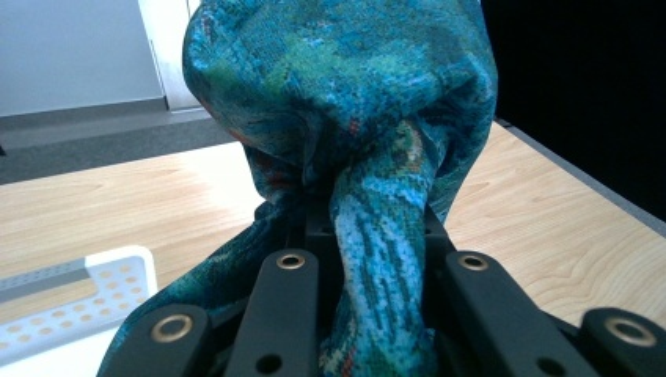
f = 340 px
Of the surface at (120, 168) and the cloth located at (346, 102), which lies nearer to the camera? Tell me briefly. It looks like the cloth located at (346, 102) is nearer.
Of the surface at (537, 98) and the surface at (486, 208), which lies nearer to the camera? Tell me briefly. It looks like the surface at (486, 208) is nearer.
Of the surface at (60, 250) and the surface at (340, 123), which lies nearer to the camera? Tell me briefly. It looks like the surface at (340, 123) is nearer.
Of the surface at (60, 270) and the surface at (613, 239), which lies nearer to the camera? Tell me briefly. It looks like the surface at (60, 270) is nearer.
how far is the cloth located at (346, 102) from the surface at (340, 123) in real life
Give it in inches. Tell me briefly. Roughly 0.2 inches in a straight line.
